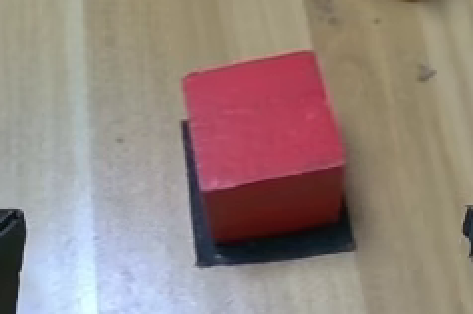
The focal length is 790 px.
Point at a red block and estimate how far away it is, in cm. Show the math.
Location: (269, 157)
Endpoints: (251, 60), (282, 230)
Apparent size = sqrt((282 - 251)**2 + (230 - 60)**2) = 173 px
Real size ~ 5.1 cm
Distance = focal length * real size / apparent size = 790 * 5.1 / 173 = 23.3 cm
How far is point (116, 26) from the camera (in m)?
0.285
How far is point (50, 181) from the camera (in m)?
0.260
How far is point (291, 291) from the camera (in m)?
0.235
